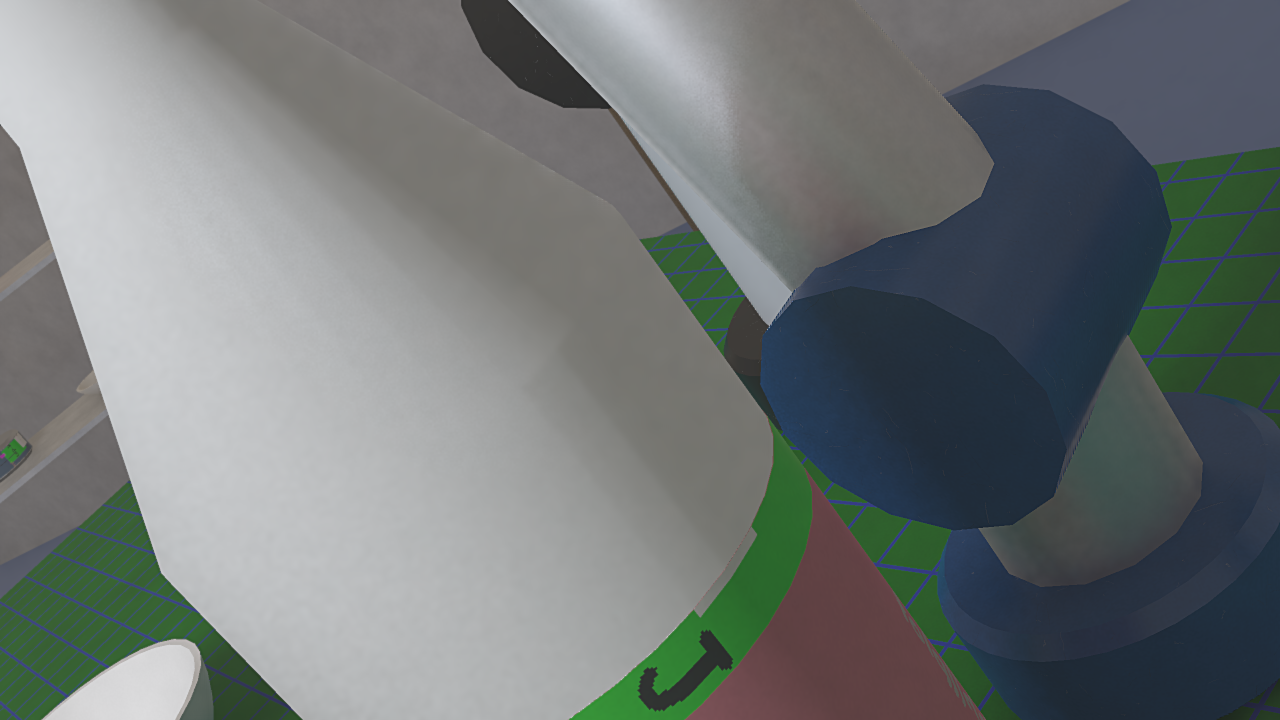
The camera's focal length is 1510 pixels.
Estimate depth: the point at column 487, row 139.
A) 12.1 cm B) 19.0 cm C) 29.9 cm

B

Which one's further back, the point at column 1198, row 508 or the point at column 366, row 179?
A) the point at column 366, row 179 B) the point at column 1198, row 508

B

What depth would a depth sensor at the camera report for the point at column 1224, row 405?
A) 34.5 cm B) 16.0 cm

A

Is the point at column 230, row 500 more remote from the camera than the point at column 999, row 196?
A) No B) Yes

A

